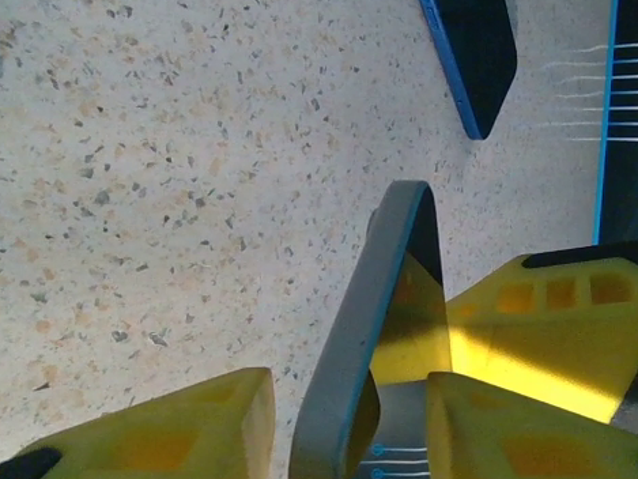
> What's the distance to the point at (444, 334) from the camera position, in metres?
Looks like 0.132m.
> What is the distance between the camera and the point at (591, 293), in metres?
Around 0.135m.
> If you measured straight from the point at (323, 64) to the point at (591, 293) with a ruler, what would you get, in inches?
About 4.5in apart.
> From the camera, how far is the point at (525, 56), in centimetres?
Its depth is about 34.3cm.
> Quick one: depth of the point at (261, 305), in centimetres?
It's about 17.6cm away.
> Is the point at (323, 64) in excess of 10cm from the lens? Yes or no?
Yes.
